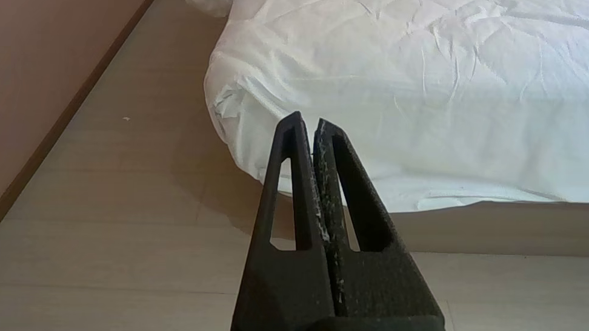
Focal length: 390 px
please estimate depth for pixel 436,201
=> Approximately 74.6 centimetres
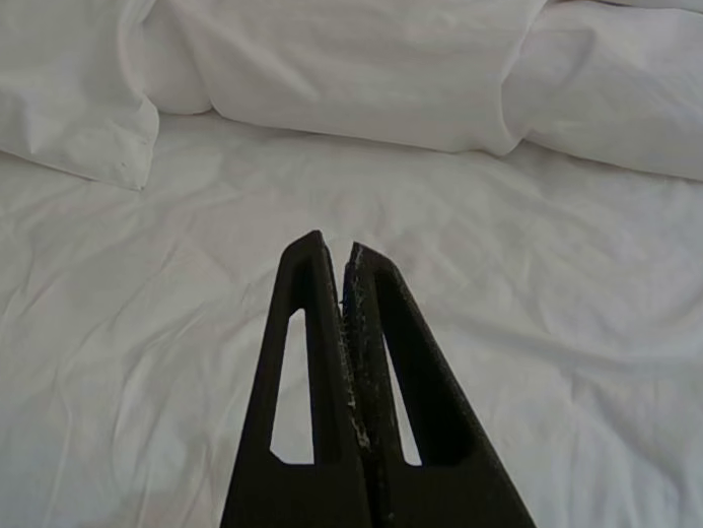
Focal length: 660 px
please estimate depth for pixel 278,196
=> Approximately 57.8 centimetres
